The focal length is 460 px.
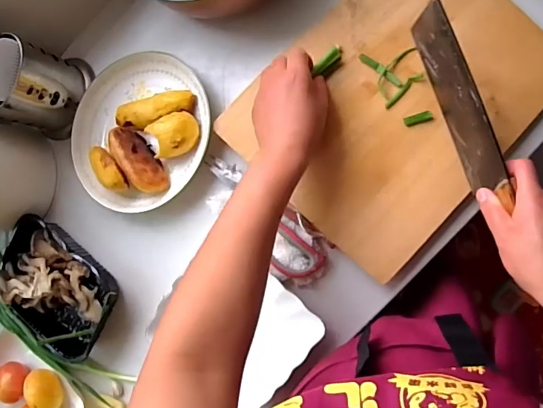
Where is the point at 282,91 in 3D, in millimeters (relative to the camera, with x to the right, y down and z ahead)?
(9, -114, 457)

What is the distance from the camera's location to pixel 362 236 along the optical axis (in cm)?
50.9

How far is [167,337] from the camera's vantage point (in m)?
0.33

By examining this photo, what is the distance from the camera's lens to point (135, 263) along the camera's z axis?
0.59m

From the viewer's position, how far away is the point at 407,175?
1.652ft

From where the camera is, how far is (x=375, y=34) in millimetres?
516

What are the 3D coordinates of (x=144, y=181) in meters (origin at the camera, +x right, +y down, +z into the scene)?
(-0.157, -0.029, 0.546)

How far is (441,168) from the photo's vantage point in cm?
49.7

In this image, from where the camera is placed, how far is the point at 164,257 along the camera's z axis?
0.58 metres

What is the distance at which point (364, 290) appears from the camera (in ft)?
1.75

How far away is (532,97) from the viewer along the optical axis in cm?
47.7

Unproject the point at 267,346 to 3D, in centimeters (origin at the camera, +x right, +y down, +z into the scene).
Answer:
(-0.9, 17.1, 53.8)
